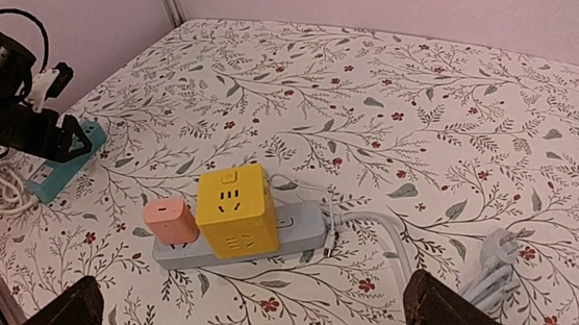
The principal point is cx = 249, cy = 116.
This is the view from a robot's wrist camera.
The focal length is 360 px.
Taking the camera as the origin, where is the grey power strip? Express it as x, y, z in inches along x right, y down, z forward. -> (1.9, 4.2, 12.4)
hey, could you tell me where the pink plug is compared to the gripper's fingertips? i'd like x, y, z in inches, with the camera's axes being x right, y down, z forward. -> (-3.0, 1.6, 8.6)
